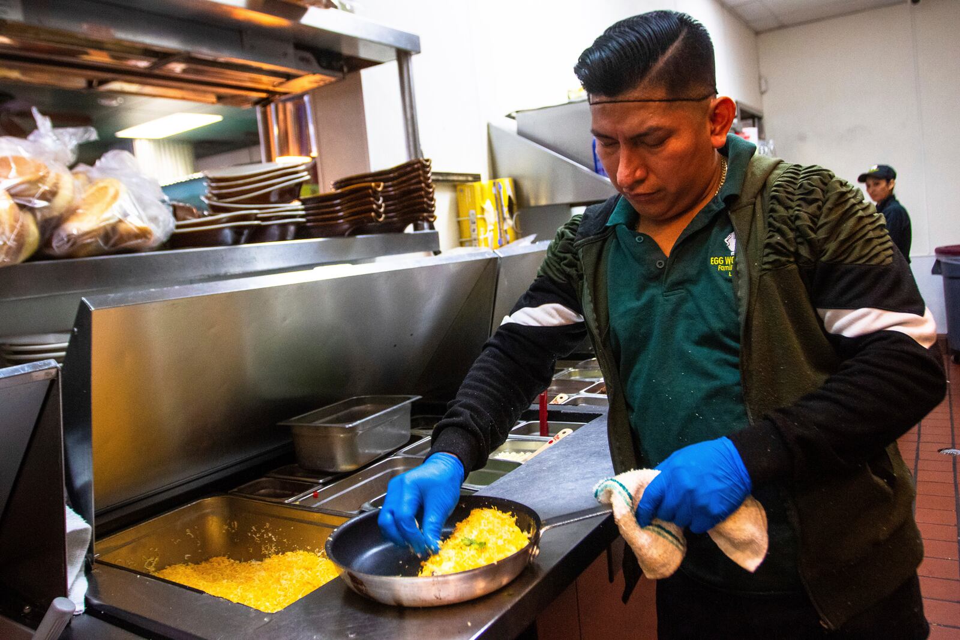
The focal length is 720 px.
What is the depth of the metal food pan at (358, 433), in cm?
186.6
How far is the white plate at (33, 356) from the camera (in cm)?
135.4
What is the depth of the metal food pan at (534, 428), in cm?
231.2
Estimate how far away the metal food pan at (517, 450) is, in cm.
224.0
